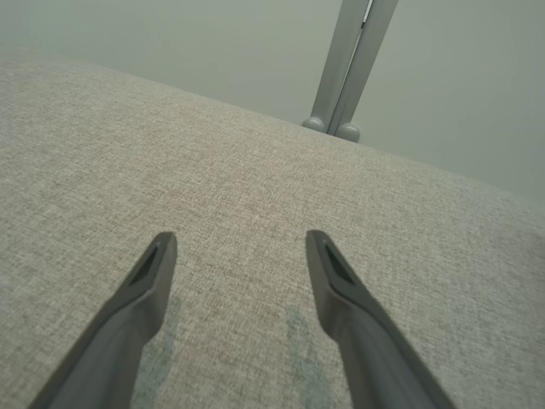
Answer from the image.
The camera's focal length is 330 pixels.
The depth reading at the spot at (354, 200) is 20.4 centimeters.
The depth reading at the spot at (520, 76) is 47.5 centimeters.
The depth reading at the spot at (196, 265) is 13.9 centimeters.
